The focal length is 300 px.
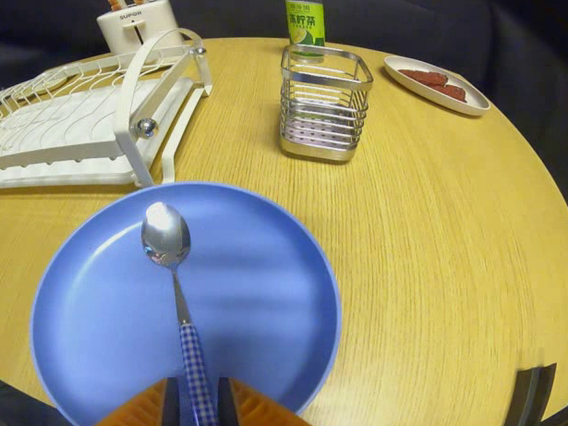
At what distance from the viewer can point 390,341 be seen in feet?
0.545

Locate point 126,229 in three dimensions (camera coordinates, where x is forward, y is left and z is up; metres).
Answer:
(0.197, 0.113, -0.011)

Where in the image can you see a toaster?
[138, 22]

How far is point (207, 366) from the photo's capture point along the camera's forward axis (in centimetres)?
14.4

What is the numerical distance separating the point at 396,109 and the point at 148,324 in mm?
398

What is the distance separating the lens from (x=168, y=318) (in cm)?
16.3

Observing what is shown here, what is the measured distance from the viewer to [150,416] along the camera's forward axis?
3.19 inches

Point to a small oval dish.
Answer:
(435,85)

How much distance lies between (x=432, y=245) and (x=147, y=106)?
0.250 metres

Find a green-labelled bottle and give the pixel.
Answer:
(305, 16)

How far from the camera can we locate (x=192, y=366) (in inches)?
5.17

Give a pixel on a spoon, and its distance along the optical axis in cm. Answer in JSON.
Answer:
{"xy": [179, 298], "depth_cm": 16.7}

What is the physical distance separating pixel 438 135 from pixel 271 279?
0.991ft

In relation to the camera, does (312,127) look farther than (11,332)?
Yes

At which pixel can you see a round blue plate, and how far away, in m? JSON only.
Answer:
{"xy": [97, 324], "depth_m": 0.153}

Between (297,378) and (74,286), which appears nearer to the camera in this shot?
(297,378)

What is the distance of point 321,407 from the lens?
140 mm

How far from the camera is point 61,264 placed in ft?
0.535

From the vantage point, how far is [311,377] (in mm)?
134

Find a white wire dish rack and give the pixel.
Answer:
[61,127]

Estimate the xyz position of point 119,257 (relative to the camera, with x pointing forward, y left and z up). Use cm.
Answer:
(18.5, 11.3, -3.3)

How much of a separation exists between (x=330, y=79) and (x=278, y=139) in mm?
112
